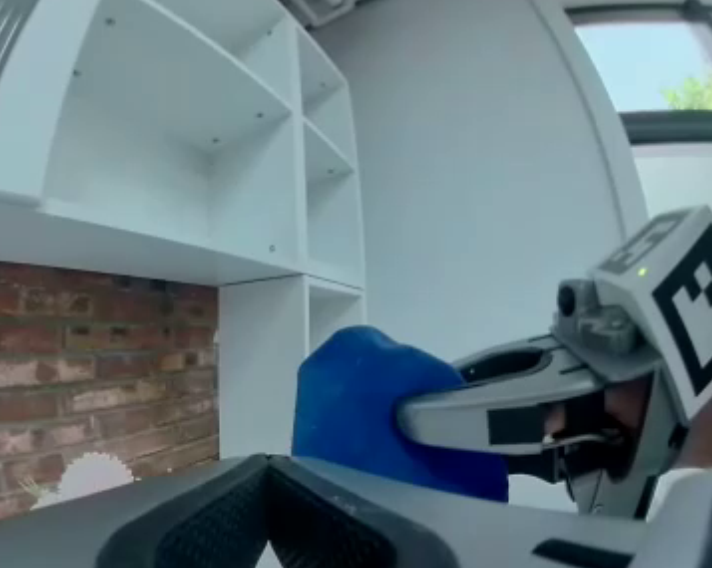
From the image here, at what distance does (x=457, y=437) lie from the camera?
0.481 ft

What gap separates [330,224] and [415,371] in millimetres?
669

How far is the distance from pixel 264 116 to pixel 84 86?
0.330 m

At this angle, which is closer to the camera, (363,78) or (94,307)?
(94,307)

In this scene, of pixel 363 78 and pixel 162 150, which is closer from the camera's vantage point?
pixel 162 150

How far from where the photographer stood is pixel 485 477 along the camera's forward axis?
15.9 centimetres

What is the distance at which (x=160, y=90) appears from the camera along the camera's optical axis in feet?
1.290

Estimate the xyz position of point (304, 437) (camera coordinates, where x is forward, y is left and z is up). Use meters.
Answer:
(0.157, 0.026, -0.087)

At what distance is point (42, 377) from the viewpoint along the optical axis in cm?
29.6

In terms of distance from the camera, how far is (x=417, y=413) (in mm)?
155

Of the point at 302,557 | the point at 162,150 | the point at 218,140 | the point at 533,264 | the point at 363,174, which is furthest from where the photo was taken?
the point at 363,174

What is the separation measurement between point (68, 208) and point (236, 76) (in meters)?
0.372

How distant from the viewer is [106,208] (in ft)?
1.245

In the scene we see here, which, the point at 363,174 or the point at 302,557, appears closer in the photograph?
the point at 302,557

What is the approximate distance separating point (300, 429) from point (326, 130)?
0.866 meters

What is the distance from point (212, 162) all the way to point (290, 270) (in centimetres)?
36.0

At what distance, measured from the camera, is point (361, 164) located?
1.182m

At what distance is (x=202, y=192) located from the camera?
58.7cm

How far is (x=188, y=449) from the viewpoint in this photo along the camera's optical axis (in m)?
0.554

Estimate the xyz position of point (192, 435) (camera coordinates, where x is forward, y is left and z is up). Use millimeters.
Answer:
(572, 364, -359)

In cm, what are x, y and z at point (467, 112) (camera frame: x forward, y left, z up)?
(105.7, -42.9, 61.4)

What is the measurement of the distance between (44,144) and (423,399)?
318mm

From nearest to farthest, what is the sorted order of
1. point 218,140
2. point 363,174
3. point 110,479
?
point 110,479 → point 218,140 → point 363,174
